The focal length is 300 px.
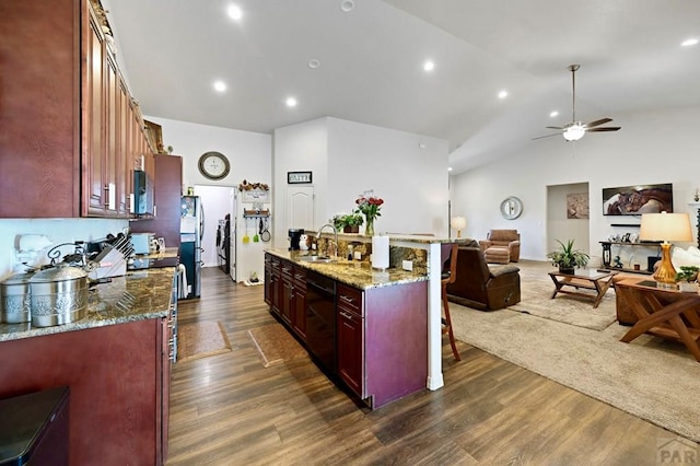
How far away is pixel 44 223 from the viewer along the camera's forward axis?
1841 millimetres

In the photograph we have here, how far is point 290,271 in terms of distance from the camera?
3.35 metres

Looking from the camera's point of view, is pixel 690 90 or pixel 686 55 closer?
pixel 686 55

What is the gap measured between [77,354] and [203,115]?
5.28 metres

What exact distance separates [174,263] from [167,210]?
1.59 metres

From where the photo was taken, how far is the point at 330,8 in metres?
3.46

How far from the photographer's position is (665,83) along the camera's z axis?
206 inches

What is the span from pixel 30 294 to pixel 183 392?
1.46 meters

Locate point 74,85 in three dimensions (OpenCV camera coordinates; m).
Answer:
(-1.19, -0.64, 1.29)

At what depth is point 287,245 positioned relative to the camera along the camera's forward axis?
6281mm

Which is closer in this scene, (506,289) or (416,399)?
(416,399)

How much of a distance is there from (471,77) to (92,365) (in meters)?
6.03

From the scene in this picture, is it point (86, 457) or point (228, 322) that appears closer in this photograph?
point (86, 457)

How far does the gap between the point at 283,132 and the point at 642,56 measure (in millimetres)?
5937

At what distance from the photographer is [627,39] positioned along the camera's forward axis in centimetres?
383

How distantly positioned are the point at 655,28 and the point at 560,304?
146 inches

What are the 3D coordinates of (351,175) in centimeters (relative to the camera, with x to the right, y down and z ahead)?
(3, -119, 616)

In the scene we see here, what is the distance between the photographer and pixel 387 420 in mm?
1996

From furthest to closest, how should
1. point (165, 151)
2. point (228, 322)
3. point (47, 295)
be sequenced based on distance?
point (165, 151), point (228, 322), point (47, 295)

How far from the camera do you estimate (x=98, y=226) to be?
2.84 m

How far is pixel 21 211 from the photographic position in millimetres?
1227

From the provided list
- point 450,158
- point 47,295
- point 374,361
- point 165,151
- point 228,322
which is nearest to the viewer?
point 47,295

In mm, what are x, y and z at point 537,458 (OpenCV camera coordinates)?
(1050, 1264, 1669)
